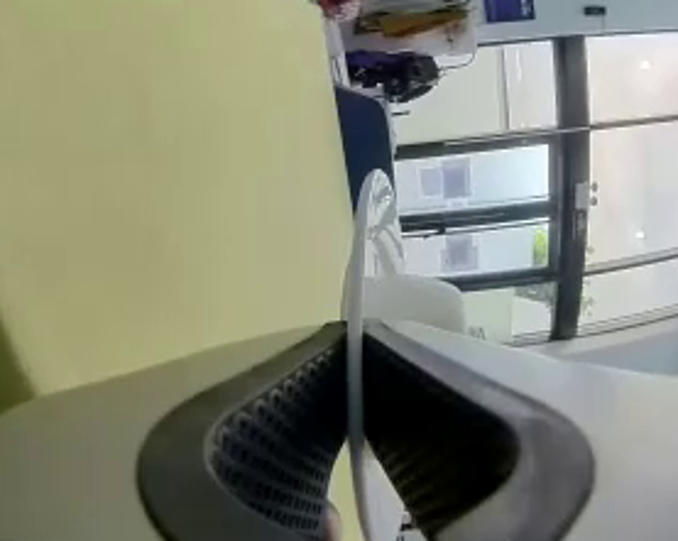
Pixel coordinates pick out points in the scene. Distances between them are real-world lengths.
**what is distance between the point at (659, 182) and the point at (627, 302)**
1.54 metres.

**How far into the scene is the point at (603, 353), counting from the camera?**
4.08 metres.

**Which object lies further away from the lens, the point at (463, 223) or the point at (162, 192)?**
The point at (463, 223).

**depth from camera for the point at (512, 302)**
4.16 metres.

